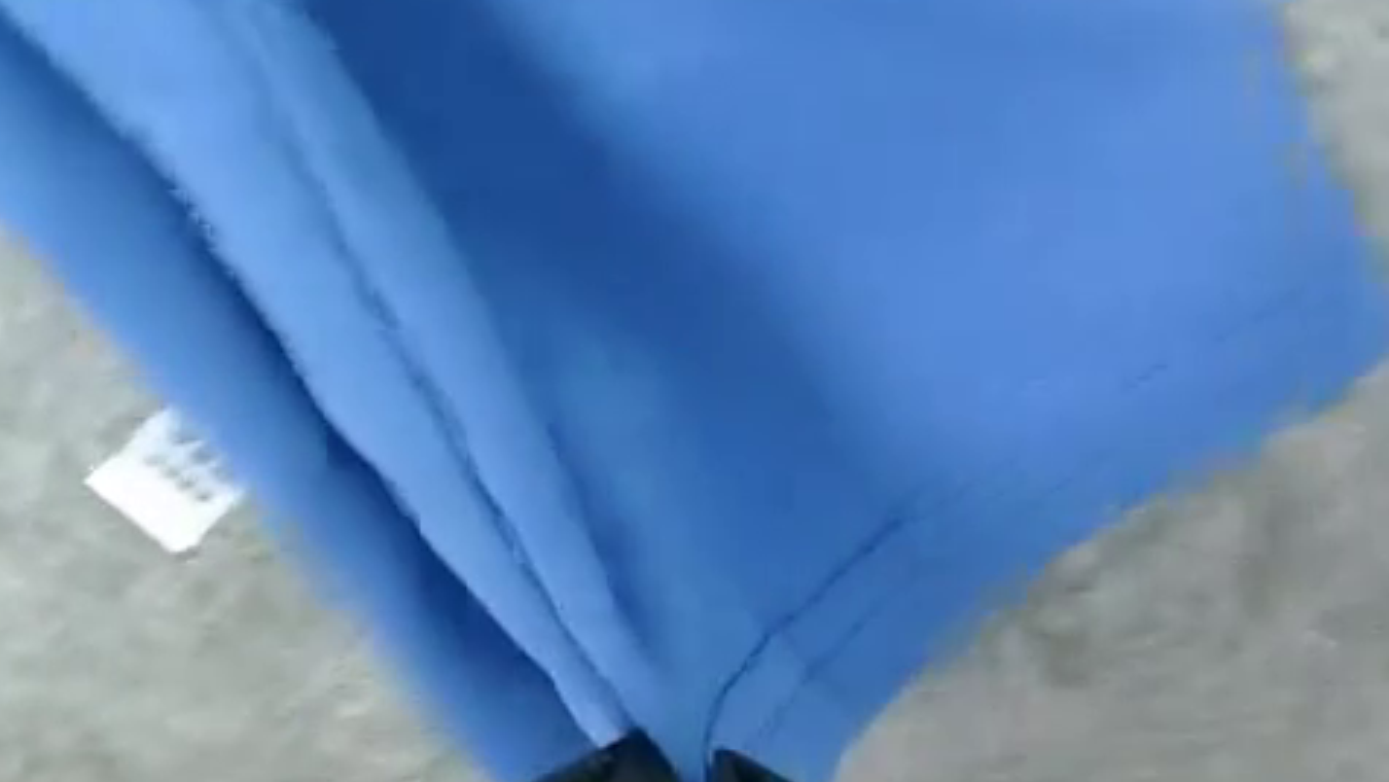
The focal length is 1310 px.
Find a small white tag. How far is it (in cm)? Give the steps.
Pixel: (167, 477)
Opposite edges: (131, 520), (206, 446)
Size in the image = sqrt((206 - 131)^2 + (520 - 446)^2) = 105 px
True size: about 1.5 cm
Depth = focal length * true size / size in the image = 1310 * 1.5 / 105 = 18.7 cm
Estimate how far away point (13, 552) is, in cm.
17.9
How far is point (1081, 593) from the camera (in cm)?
19.9
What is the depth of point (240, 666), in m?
0.188
